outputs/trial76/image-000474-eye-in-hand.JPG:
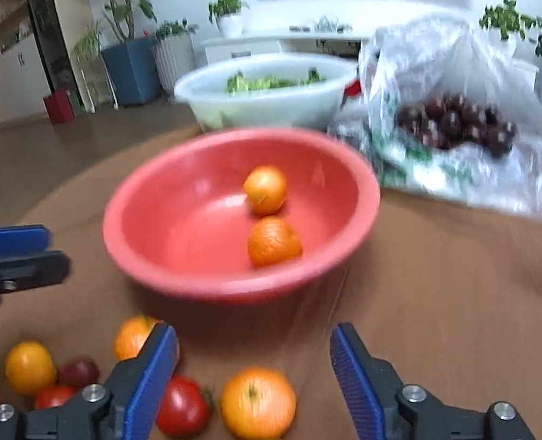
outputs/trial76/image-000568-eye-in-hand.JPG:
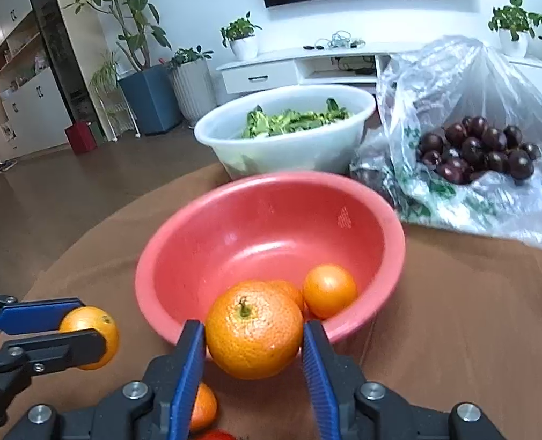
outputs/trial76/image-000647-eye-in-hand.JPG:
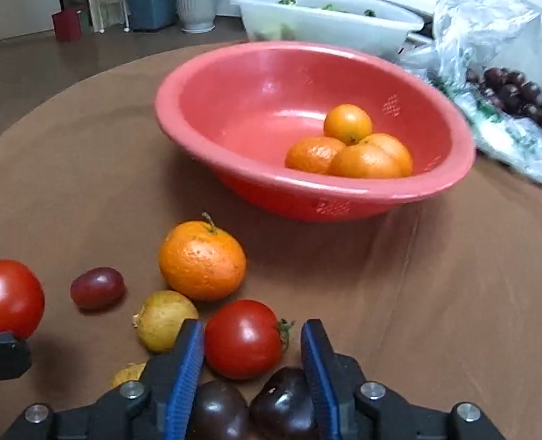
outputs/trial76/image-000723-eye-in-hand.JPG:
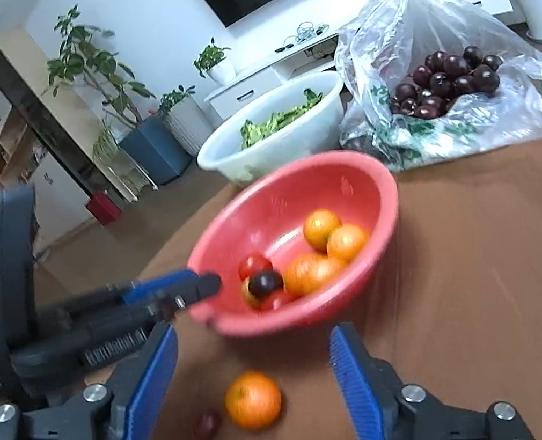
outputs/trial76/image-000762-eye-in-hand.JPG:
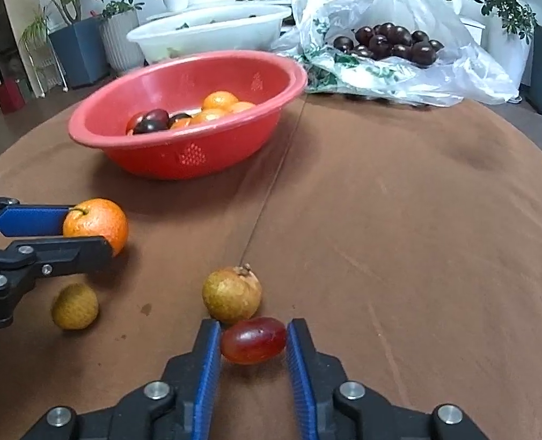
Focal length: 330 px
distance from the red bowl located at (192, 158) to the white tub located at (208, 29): 21 cm
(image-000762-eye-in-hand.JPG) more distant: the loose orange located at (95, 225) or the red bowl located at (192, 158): The red bowl
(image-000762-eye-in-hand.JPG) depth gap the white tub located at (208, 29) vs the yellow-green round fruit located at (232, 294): 18 cm
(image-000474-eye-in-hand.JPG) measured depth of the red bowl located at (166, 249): 26 cm
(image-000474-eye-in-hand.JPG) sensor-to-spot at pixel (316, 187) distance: 28 cm
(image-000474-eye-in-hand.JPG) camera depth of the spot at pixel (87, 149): 188 cm
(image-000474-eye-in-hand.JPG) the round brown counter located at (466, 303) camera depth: 20 cm
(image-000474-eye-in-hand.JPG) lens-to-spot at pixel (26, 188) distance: 163 cm
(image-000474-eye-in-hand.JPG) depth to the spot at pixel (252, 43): 184 cm
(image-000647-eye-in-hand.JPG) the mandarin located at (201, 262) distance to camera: 13 cm
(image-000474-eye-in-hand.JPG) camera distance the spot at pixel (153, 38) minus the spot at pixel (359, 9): 31 cm
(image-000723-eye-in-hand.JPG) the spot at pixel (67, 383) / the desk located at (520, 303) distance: 26 cm
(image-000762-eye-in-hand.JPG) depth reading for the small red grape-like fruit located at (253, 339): 12 cm
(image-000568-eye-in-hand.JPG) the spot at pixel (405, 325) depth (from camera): 22 cm
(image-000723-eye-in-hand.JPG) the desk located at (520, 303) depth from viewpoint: 16 cm
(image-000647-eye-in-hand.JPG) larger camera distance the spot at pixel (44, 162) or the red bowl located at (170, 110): The spot at pixel (44, 162)
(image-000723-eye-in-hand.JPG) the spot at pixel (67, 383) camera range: 12 cm
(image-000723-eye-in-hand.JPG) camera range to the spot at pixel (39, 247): 429 cm
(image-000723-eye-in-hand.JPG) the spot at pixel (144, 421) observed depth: 7 cm
